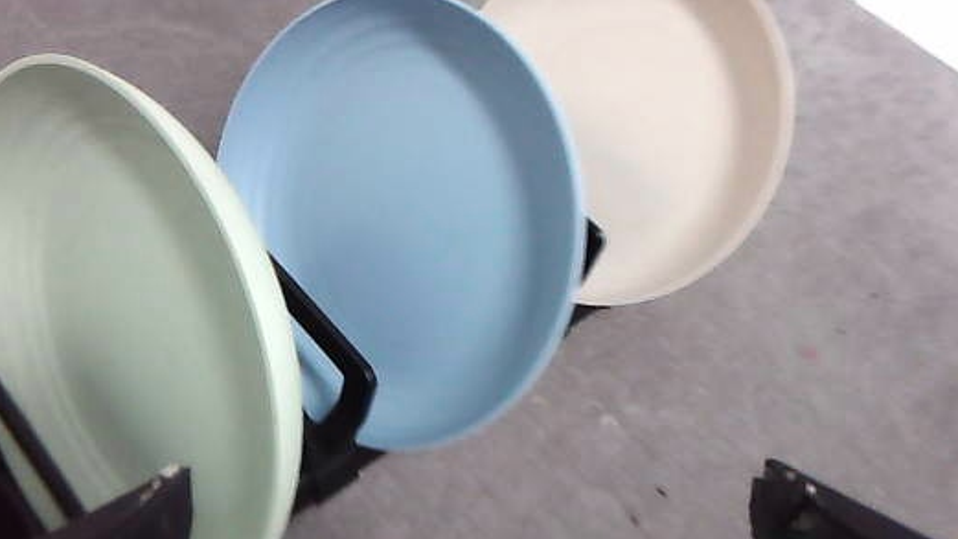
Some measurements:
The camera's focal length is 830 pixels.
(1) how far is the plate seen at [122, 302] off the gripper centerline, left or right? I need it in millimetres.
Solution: 140 millimetres left.
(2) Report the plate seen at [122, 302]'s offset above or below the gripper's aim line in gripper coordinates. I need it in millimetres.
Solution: 36 millimetres down.
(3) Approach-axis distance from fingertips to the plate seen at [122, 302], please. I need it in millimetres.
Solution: 197 millimetres.
